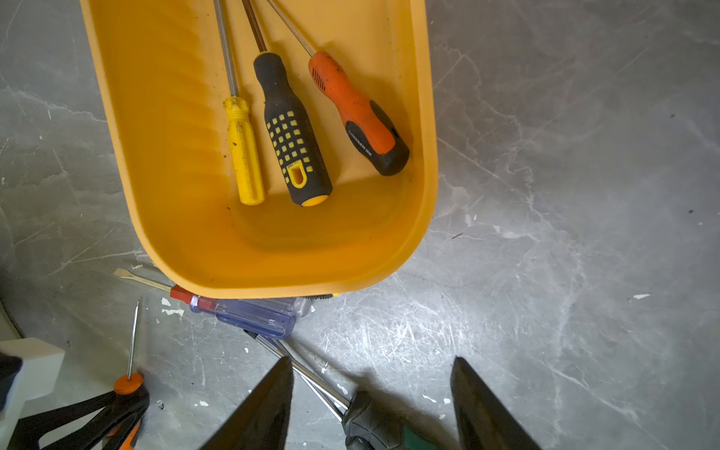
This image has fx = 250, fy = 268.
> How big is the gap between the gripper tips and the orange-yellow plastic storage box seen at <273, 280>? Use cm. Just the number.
7.1
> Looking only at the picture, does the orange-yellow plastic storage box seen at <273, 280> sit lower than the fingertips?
no
